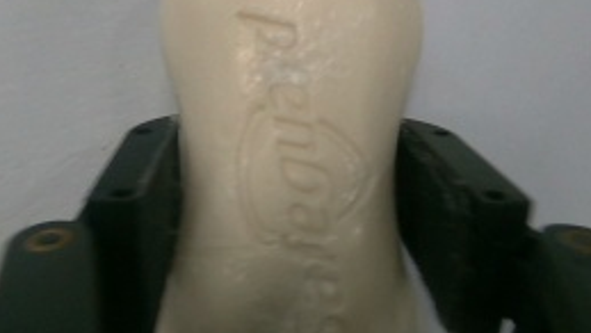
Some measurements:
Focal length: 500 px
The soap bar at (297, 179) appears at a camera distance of 8.6 cm.
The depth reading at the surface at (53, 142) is 11.2 cm.
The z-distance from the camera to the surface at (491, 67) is 12.3 cm.
